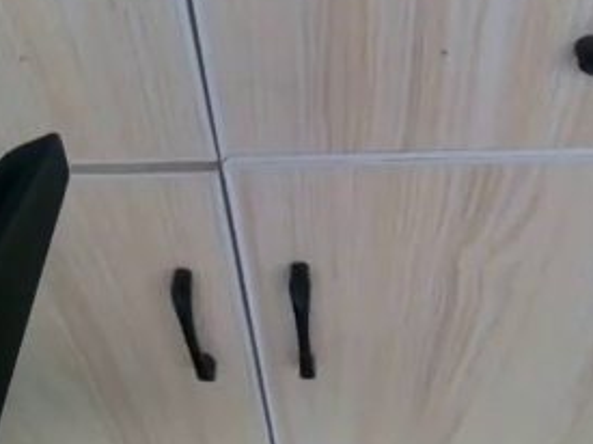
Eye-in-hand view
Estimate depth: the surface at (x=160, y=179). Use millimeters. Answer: I'd estimate 434 millimeters.
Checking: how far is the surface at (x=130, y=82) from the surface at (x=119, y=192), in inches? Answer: ~3.5 inches
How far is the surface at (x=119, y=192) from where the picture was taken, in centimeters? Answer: 44.1 centimeters or so.
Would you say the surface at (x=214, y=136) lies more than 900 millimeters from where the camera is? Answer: No
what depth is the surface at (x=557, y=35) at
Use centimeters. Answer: The depth is 35.1 centimeters.
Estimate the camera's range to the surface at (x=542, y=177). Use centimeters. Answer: 43.7 centimeters.
